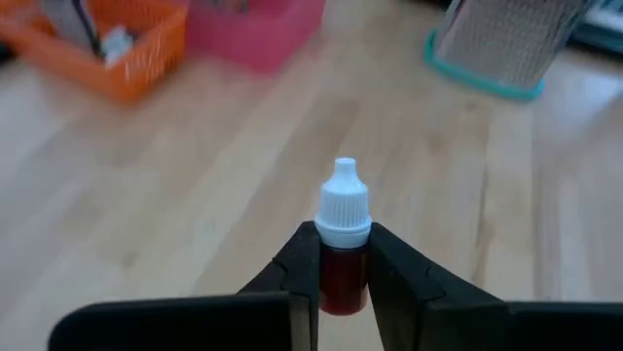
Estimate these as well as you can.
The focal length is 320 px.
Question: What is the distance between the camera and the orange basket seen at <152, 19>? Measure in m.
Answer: 0.335 meters.

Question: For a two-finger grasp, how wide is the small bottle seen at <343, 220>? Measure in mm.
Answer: 14 millimeters.

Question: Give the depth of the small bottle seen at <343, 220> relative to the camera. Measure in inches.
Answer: 3.6 inches.

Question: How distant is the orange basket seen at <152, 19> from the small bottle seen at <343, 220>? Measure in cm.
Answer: 35.6 centimeters.

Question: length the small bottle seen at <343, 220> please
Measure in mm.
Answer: 49 millimeters.

